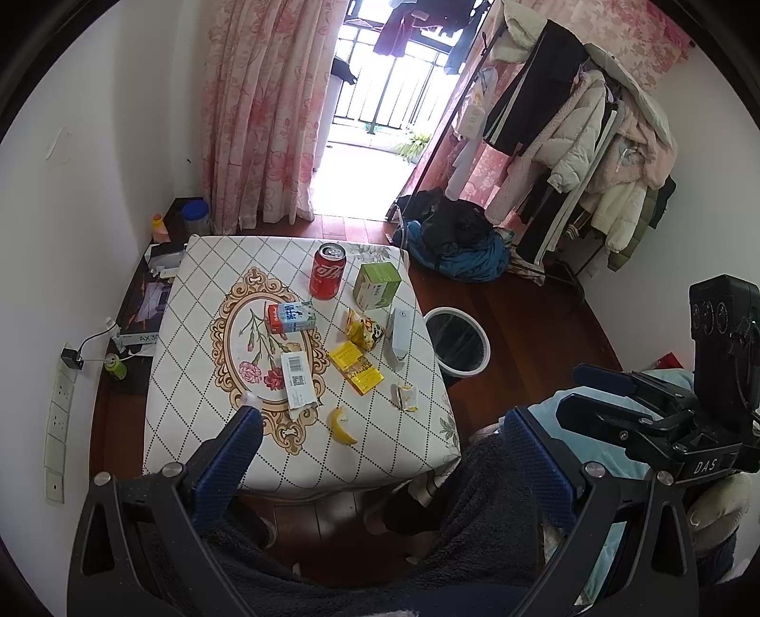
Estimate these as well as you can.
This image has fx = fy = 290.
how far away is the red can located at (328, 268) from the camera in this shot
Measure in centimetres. 53.7cm
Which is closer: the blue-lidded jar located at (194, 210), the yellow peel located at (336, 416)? the yellow peel
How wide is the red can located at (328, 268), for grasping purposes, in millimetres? 60mm
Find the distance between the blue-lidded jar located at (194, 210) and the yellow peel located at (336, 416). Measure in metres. 1.149m
